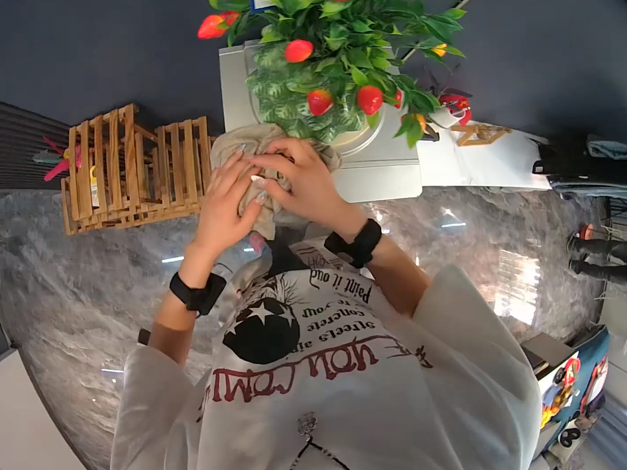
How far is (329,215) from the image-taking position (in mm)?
363

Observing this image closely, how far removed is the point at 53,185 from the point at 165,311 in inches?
35.99

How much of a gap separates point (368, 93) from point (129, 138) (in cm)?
53.2

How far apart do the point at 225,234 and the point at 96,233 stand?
123.5 cm

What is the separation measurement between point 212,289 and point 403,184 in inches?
14.10

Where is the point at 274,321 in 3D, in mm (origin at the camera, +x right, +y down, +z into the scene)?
(-42, 93, 285)

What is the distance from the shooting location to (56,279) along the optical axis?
1129mm

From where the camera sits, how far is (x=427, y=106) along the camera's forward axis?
0.704 feet

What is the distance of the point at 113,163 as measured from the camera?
19.01 inches

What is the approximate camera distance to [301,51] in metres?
0.20

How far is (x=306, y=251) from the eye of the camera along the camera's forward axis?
0.48 m

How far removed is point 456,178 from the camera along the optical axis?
3.006 ft

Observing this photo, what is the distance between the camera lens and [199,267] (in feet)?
1.21

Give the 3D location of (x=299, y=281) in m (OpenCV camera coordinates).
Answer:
(-0.018, 0.059, 0.349)

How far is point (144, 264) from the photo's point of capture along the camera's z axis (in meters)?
1.23

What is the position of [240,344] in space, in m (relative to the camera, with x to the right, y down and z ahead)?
(-0.070, 0.107, 0.248)
